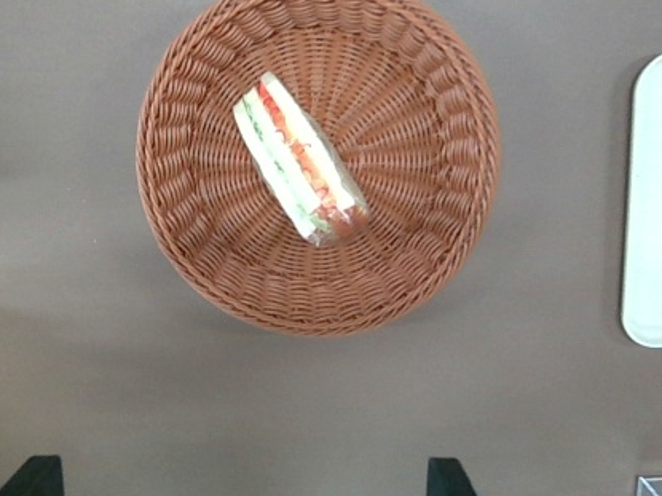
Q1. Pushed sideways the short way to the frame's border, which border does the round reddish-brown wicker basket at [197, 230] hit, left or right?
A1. left

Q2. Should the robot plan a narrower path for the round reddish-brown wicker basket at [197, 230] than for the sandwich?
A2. no

